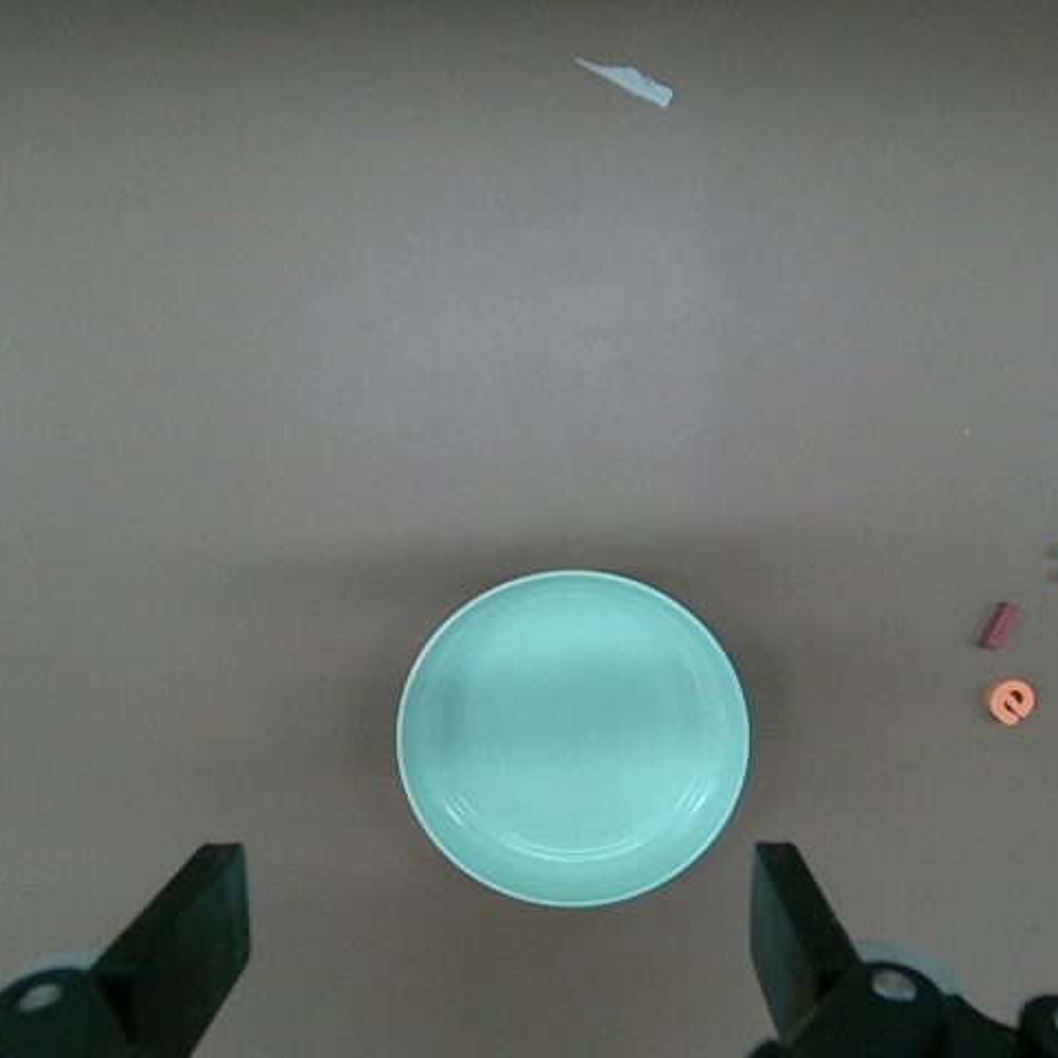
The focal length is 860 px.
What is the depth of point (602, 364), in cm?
47.4
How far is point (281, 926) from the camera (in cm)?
51.8
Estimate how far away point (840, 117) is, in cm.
45.7
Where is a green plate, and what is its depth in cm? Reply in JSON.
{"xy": [576, 726], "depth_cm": 49.6}
